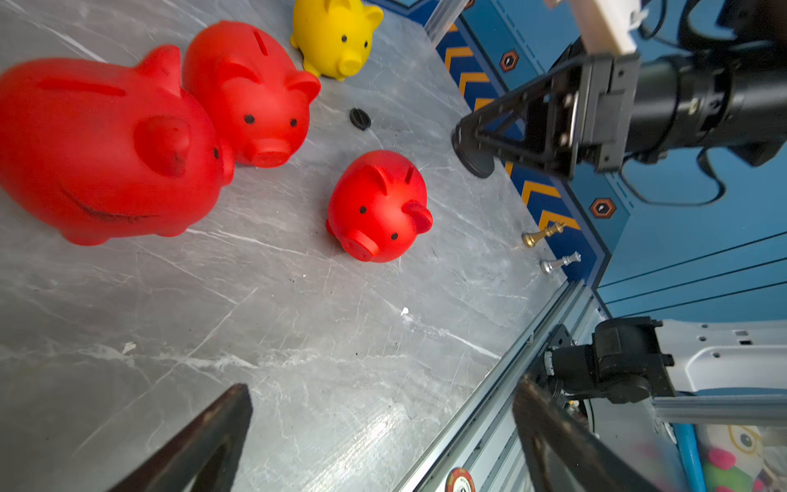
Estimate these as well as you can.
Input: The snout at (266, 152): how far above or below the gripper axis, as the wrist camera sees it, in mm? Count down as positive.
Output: -44
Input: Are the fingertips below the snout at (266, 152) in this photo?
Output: yes
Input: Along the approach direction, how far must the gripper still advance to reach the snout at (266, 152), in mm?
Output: 187
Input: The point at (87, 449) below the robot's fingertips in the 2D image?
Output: yes
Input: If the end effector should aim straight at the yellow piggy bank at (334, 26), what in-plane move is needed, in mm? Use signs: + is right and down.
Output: (-63, -159)
